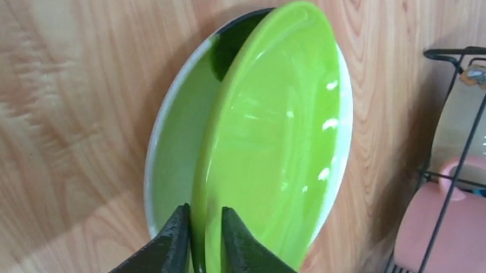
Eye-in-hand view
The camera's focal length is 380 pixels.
[request] how far forward must the claw go to be level with the pink mug
I need it in inches.
[reply] For the fingertips to be even with the pink mug, the arm must advance 2.6in.
[request] What is the remaining forward travel for the fingers to reach the lime-green plate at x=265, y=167 in inches?
[reply] Along the tool axis, the lime-green plate sits beyond the tool tip by 1.8in.
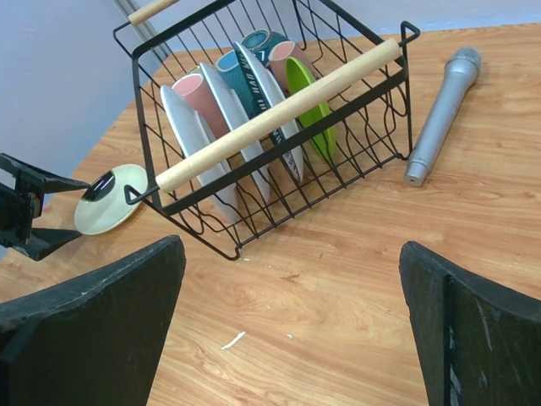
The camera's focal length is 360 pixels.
[request] how far forward must the claw go to be level with the rack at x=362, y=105
I need it in inches.
[reply] For the fingertips to be even with the rack, the arm must advance 9.1in.
[request] What is the remaining forward travel for the fingers to reach the lime-green plate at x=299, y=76 in inches?
[reply] Along the tool axis, the lime-green plate sits beyond the tool tip by 14.0in.
